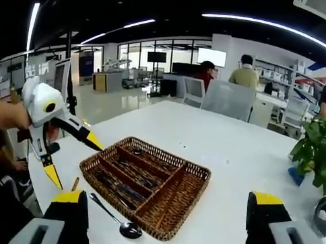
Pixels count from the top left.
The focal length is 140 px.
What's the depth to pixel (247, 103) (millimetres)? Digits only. 1074
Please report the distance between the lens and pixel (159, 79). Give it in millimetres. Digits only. 5440
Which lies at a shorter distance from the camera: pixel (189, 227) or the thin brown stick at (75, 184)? pixel (189, 227)
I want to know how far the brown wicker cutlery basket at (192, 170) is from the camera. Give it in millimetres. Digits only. 448
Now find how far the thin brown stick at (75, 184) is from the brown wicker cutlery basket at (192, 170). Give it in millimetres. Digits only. 396
